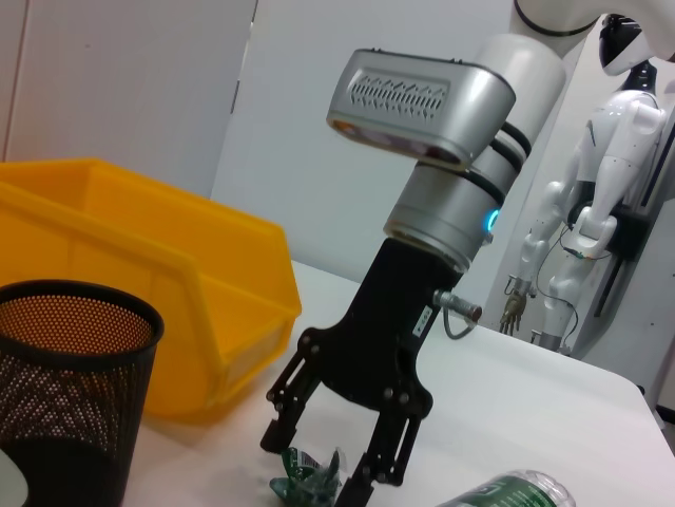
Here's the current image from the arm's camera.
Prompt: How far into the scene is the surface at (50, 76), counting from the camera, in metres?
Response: The surface at (50, 76) sits about 0.511 metres away.

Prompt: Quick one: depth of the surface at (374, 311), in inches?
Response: Somewhere near 14.5 inches.

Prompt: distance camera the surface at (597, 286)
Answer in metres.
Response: Looks like 1.973 metres.

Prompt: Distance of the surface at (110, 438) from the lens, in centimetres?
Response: Depth: 30.9 centimetres.

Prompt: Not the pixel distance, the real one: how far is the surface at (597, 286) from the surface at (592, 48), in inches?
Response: ~34.0 inches

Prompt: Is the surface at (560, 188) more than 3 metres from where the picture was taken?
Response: No

